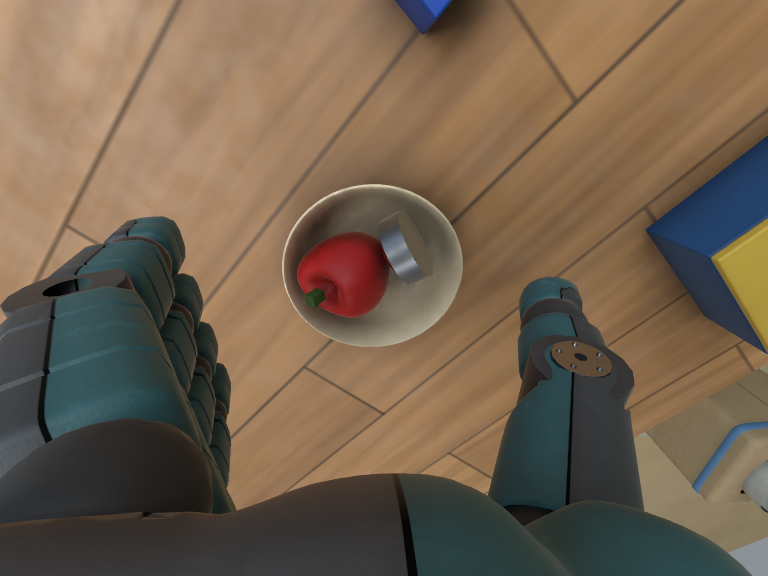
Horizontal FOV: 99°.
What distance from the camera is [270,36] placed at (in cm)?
23.6

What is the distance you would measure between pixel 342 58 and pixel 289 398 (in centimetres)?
36.3

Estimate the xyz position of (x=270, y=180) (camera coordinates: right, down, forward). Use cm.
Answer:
(-9.9, -9.4, 28.4)

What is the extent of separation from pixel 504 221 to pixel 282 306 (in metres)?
0.241

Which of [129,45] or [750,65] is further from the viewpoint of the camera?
[750,65]

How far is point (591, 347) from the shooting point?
0.114 meters

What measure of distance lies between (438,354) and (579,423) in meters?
0.306

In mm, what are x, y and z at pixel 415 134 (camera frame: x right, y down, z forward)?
(26, -128, 273)

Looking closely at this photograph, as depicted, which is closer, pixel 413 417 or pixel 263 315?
pixel 263 315

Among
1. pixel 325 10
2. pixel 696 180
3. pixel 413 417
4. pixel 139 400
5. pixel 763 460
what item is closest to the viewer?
pixel 139 400

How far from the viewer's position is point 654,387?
0.440 m

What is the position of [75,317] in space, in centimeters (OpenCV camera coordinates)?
(-6.3, 0.6, 6.7)

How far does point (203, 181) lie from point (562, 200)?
0.325 metres

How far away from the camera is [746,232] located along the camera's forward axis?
0.257m

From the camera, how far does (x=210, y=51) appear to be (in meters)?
0.239

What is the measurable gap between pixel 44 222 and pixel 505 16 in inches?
16.46

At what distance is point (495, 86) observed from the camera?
0.260 meters

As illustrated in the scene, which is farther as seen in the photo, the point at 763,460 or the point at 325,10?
the point at 763,460

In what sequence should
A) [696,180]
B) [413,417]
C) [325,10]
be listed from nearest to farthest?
[325,10], [696,180], [413,417]

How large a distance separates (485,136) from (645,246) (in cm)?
21.1

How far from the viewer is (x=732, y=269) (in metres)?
0.263

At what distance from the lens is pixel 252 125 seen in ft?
0.863

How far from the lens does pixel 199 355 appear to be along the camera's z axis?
15.5 centimetres
